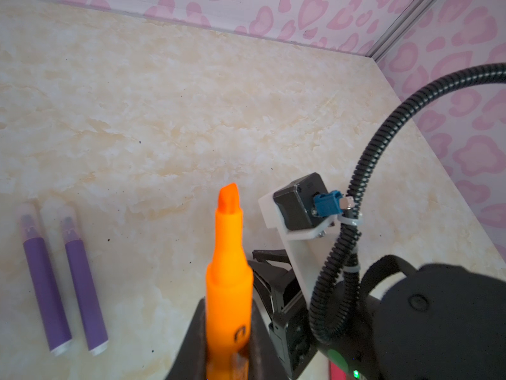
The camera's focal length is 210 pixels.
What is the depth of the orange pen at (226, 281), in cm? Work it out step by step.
Actual size ≈ 1.4 cm
Edges: (206, 281), (252, 282)
Apparent size = sqrt((252 - 206)^2 + (282 - 281)^2) = 46 px
Distance = focal length * actual size / apparent size = 210 * 1.4 / 46 = 6.4 cm
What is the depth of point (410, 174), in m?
0.457
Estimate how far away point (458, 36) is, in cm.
50.7
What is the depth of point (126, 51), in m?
0.344
